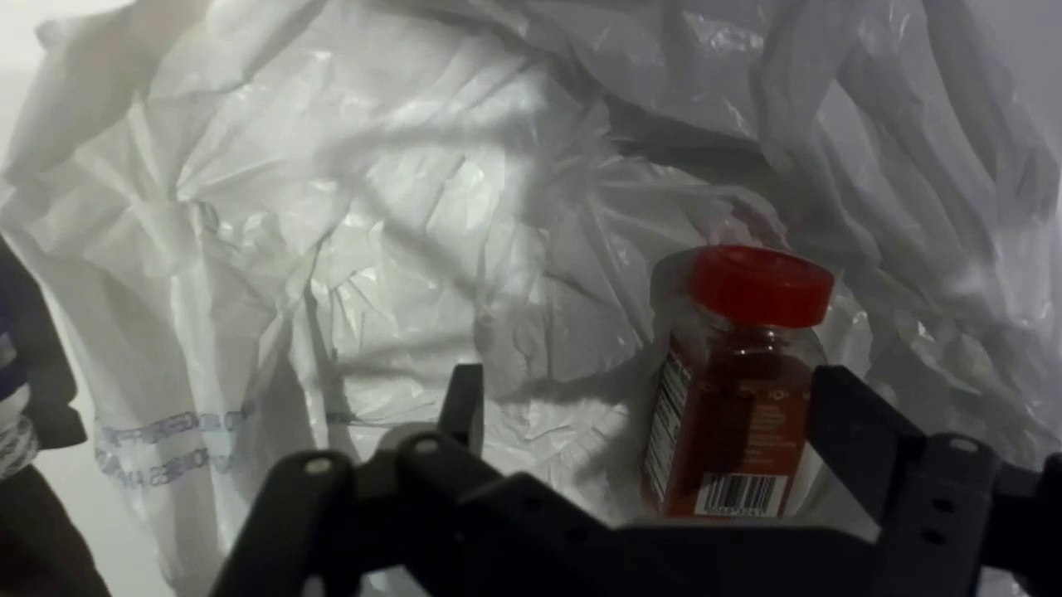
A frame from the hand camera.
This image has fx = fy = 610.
[request] Imagine wiping the image blank with a sideways stroke beginning at the right border. Does the red lid vanish ahead of the centre point? Format: JSON
[reply] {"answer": "yes"}
[request] Which way should the camera turn, left or right, for the red lid to leave the frame before whatever is at the centre of the current view does? Format: JSON
[reply] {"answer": "left"}
[request] Does a band rising from the image's bottom edge touch the red-capped bottle at column 724, row 450 before it touches the red lid? Format: JSON
[reply] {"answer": "yes"}
[request] Which half of the frame is the better place to drop a tool that must not touch the red-capped bottle at column 724, row 450, left or right? Format: JSON
[reply] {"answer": "left"}
[request] If you pan a magnifier upward starting at the photo's bottom edge, which of the red-capped bottle at column 724, row 450 or the red lid does it pass over first? Format: JSON
[reply] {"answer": "the red-capped bottle"}
